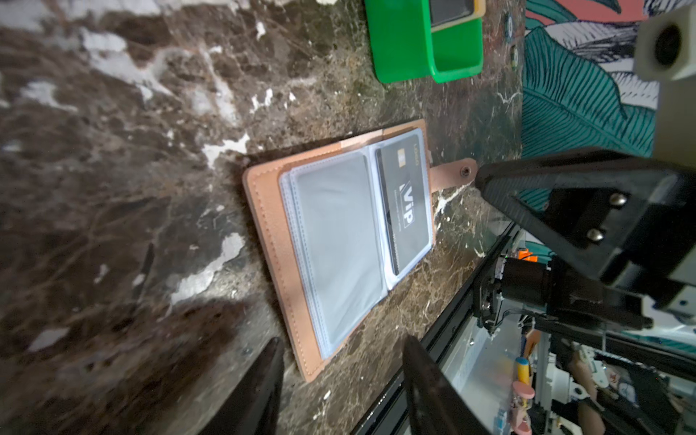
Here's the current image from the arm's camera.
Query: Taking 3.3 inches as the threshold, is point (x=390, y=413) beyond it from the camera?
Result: yep
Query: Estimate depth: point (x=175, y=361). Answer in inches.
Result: Depth: 3.5 inches.
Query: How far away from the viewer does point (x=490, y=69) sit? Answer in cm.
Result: Around 33.7 centimeters.
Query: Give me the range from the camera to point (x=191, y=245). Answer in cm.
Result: I'd estimate 8.9 centimeters.
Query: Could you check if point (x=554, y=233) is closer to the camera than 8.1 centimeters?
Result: nope
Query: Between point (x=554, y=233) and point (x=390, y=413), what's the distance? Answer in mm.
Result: Roughly 172 millimeters in a straight line.
